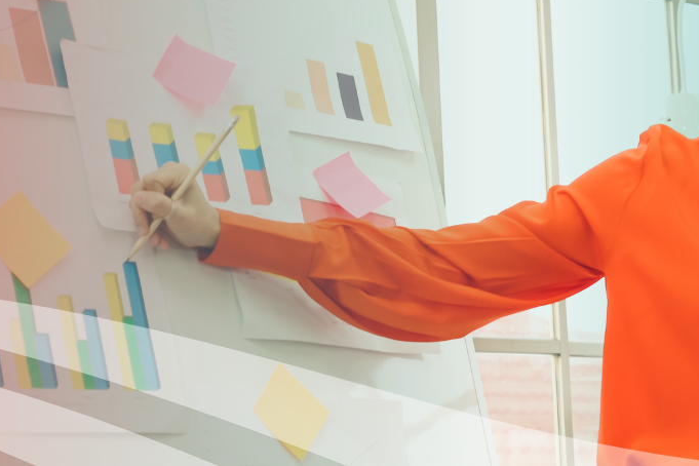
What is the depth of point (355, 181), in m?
2.83
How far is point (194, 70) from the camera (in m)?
2.76
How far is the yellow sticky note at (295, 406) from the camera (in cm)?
268.0
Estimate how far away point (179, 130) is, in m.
2.72
